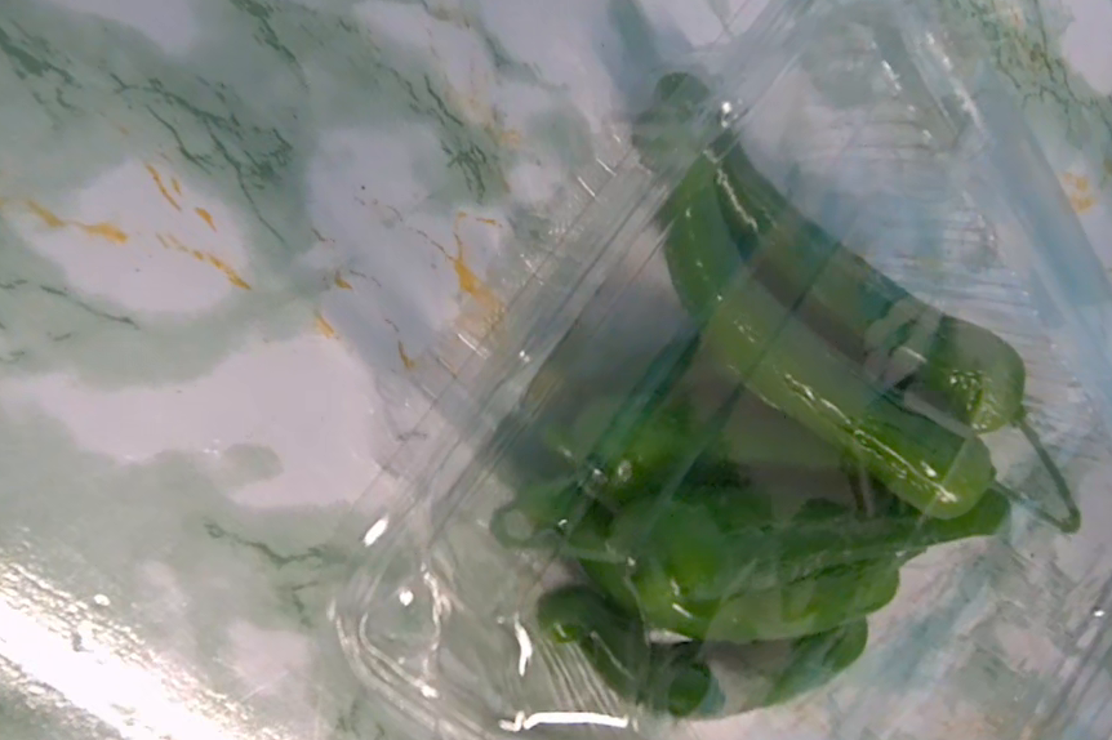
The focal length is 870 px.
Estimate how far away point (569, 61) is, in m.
0.183
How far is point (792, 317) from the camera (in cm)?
19.0
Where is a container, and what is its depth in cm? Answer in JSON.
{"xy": [805, 588], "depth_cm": 19.6}
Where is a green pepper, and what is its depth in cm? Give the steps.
Location: (917, 447)
Opposite edges: (668, 221), (964, 513)
Apparent size = √((964 − 668)² + (513 − 221)²) = 416 px
Physical size ≈ 8.8 cm
Depth = focal length × physical size ÷ apparent size = 870 × 8.8 ÷ 416 = 18.4 cm
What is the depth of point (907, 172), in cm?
23.1
